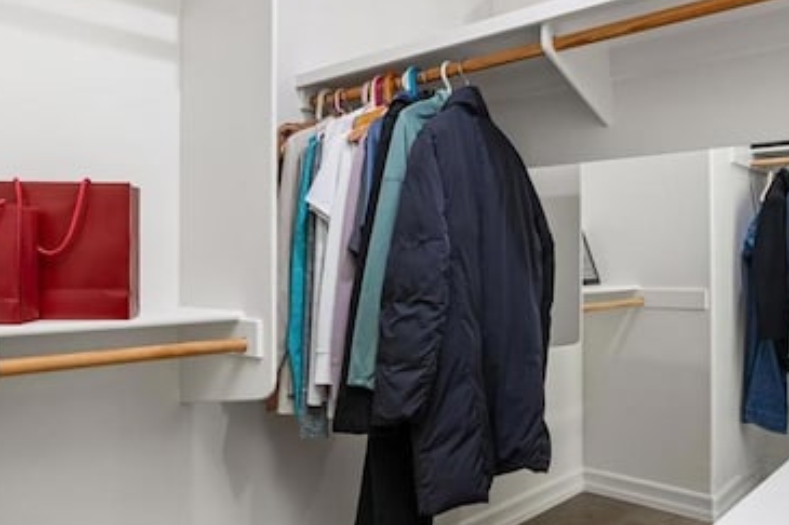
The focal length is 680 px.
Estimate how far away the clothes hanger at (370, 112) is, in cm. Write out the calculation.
Opposite edges: (389, 71), (354, 143)
Actual span ≈ 19.3 cm
Span in pixels = √((389 - 354)² + (143 - 71)²) = 80 px
Depth = focal length · actual span / span in pixels = 680 · 19.3 / 80 = 164.1 cm
